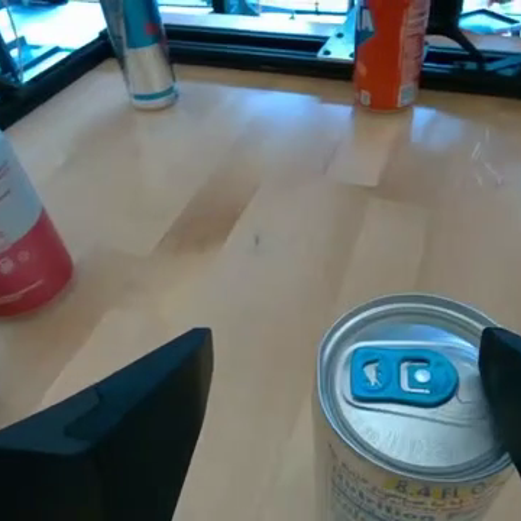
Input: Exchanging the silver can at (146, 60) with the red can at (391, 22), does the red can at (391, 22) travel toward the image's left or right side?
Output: left
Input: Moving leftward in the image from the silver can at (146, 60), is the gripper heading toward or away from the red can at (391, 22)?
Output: away from
